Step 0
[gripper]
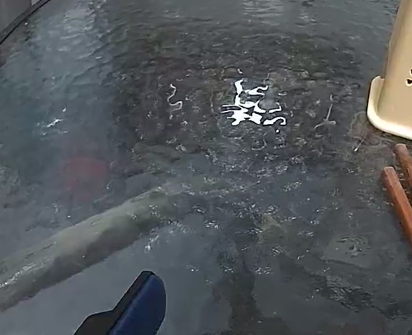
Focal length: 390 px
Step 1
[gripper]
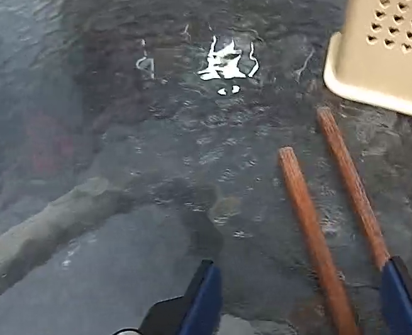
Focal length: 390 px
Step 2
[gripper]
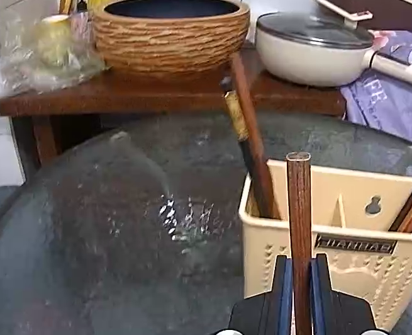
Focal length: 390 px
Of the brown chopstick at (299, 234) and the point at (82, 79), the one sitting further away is the point at (82, 79).
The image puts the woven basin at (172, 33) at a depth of 74.8 cm.
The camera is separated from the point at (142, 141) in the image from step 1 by 18.1 cm.
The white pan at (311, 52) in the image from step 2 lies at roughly 76.1 cm from the camera.
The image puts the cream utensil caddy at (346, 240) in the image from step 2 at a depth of 22.8 cm.
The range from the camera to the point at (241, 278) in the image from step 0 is 16.1 cm.
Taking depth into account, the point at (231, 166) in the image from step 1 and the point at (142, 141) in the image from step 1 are 4.4 cm apart.
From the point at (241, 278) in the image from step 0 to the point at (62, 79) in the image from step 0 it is 19.3 cm.
